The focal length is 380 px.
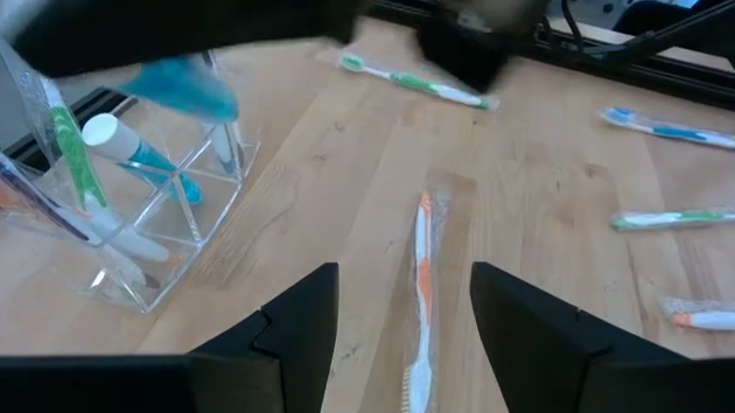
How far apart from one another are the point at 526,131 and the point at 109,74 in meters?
0.416

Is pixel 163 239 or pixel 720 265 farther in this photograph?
pixel 720 265

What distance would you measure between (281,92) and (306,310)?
1.237 feet

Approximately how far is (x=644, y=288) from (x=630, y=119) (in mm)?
244

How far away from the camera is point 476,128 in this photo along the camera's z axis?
1.358ft

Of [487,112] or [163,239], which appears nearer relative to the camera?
[163,239]

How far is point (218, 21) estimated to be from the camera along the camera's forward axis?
9.0 cm

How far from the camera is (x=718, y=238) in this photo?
1.145ft

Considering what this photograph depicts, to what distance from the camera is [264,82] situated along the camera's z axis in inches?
16.63

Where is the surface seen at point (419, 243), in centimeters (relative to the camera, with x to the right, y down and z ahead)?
(4.1, 2.9, 29.8)

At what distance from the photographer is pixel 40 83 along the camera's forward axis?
20.8 cm

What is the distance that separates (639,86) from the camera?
1.691ft

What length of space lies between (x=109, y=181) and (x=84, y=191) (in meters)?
0.104

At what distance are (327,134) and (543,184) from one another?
218 mm

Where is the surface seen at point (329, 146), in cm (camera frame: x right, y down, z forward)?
(-3.7, -5.8, 36.8)

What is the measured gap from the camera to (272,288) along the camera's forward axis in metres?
0.266

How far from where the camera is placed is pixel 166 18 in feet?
0.264

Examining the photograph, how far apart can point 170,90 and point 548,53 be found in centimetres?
54.3

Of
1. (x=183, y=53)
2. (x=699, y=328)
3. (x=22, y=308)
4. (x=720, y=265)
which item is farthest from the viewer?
(x=720, y=265)

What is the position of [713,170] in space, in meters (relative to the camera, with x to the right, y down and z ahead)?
(0.384, -0.039, 0.414)

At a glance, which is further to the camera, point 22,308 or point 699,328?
point 699,328

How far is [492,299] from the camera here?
90 mm

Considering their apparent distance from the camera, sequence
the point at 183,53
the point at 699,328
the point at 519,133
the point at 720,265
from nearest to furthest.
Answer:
the point at 183,53 → the point at 699,328 → the point at 720,265 → the point at 519,133
